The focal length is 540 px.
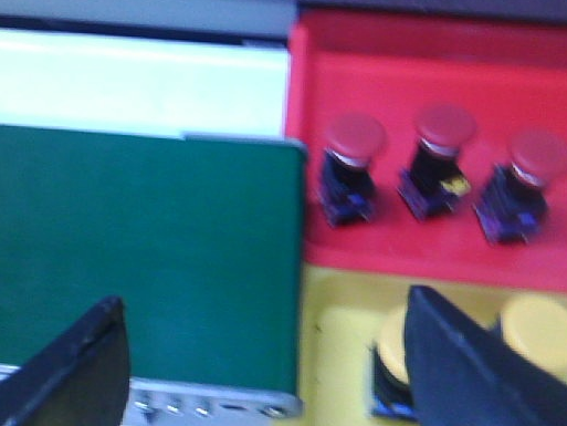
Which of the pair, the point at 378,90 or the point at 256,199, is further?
the point at 378,90

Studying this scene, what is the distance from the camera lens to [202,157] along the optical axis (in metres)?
0.33

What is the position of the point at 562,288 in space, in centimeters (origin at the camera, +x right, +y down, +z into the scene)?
(16.5, 4.4, 33.6)

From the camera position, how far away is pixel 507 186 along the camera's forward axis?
355mm

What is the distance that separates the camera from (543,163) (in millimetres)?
329

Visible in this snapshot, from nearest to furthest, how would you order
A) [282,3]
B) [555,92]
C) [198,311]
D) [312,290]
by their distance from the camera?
[198,311] → [312,290] → [282,3] → [555,92]

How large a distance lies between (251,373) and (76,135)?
18.2cm

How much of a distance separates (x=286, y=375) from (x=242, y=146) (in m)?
0.14

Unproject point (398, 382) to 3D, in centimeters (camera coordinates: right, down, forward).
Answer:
(5.7, 8.4, 27.9)

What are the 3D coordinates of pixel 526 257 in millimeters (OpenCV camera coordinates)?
(164, 29, 380)

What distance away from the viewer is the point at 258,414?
269mm

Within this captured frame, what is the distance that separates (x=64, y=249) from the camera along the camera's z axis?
0.949 ft

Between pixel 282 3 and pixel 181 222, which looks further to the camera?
pixel 282 3

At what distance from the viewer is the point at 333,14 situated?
0.46 meters

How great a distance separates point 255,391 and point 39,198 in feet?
0.53

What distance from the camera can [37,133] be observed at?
1.088 ft

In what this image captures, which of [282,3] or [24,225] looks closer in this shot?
[24,225]

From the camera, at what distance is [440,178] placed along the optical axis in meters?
0.36

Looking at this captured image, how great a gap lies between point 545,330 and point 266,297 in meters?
0.14

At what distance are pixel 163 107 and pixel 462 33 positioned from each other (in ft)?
0.86

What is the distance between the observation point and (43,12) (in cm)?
48.3

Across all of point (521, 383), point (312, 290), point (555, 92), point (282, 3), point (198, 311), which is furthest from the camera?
point (555, 92)

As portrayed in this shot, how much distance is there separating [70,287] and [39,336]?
0.091 ft
